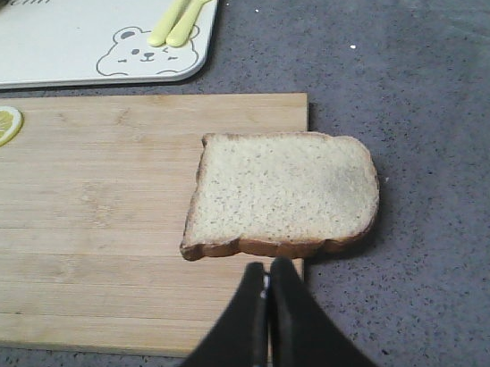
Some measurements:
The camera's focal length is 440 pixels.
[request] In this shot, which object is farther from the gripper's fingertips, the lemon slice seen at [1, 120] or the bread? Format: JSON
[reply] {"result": "lemon slice"}
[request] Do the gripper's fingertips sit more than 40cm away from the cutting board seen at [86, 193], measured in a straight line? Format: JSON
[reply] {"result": false}
